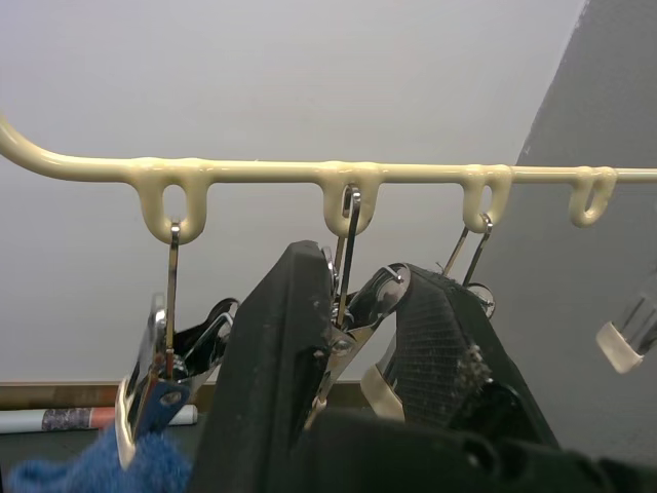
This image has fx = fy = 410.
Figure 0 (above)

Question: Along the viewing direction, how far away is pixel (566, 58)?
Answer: It's roughly 79.0 cm from the lens.

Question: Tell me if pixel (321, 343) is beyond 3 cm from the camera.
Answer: Yes.

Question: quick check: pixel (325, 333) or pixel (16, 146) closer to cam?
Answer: Pixel (325, 333) is the nearer one.

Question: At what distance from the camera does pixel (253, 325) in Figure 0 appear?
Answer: Roughly 6.9 cm.

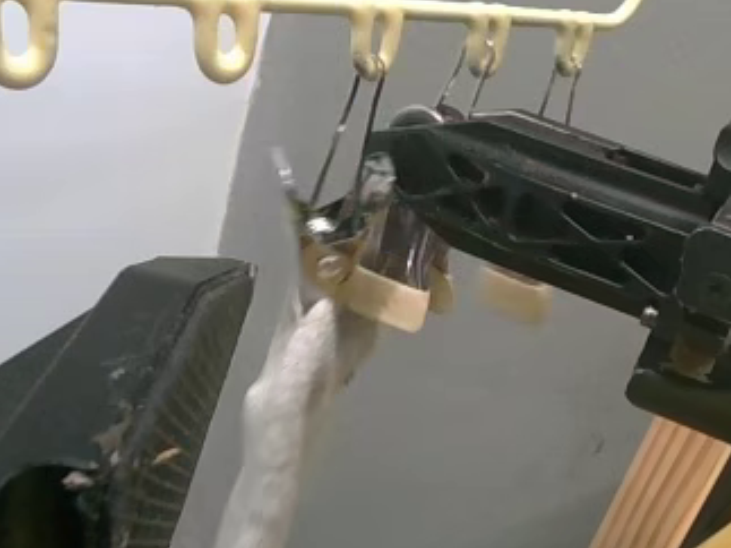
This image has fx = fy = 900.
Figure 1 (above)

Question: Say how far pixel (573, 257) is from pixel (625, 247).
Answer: Looks like 0.9 cm.

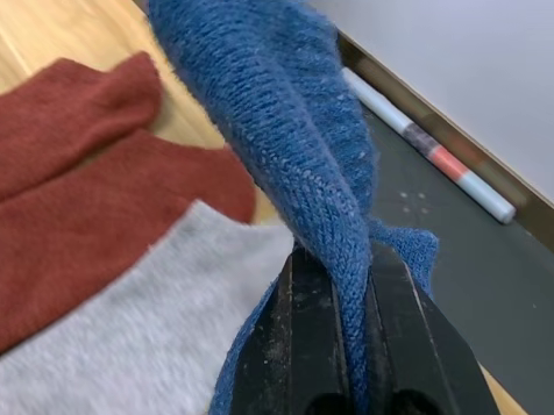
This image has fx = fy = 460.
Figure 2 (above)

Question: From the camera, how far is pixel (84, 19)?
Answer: Somewhere near 36.7 cm.

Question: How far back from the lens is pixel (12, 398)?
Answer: I'd estimate 19.3 cm.

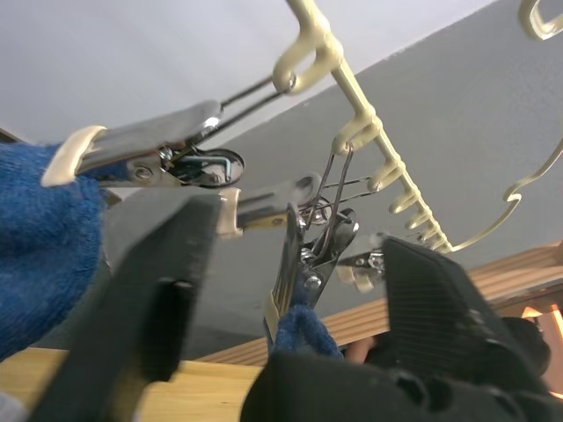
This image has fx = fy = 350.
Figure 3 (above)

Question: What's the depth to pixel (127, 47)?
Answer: Approximately 75.6 cm.

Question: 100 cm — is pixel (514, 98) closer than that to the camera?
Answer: Yes.

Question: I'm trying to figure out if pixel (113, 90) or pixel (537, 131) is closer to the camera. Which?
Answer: Pixel (537, 131), it seems.

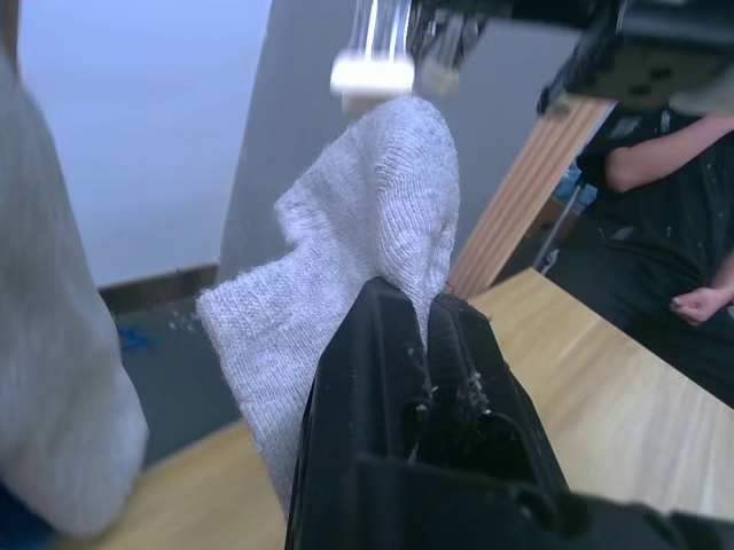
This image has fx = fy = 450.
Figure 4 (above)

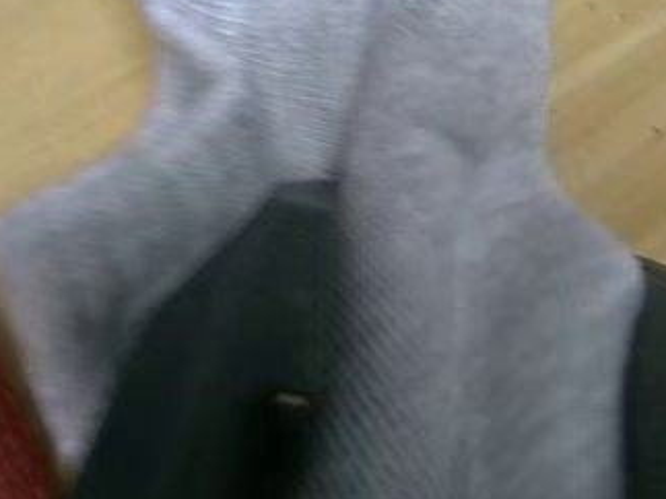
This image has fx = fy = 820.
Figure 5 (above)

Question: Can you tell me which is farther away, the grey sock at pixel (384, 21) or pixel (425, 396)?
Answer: The grey sock at pixel (384, 21), I'd say.

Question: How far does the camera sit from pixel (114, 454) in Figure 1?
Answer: Its depth is about 6.5 cm.

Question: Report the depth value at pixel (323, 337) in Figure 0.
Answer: Approximately 7.0 cm.

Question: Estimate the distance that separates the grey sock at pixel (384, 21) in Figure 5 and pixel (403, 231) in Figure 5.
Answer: It's about 3.5 cm.

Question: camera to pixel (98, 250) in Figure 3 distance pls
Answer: 12.7 cm, roughly.

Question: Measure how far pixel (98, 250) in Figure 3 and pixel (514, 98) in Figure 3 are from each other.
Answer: I get 86.1 cm.

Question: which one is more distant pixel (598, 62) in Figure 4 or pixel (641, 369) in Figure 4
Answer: Pixel (641, 369) in Figure 4, it's more distant.

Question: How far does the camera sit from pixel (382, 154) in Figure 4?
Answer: Roughly 10.0 cm.

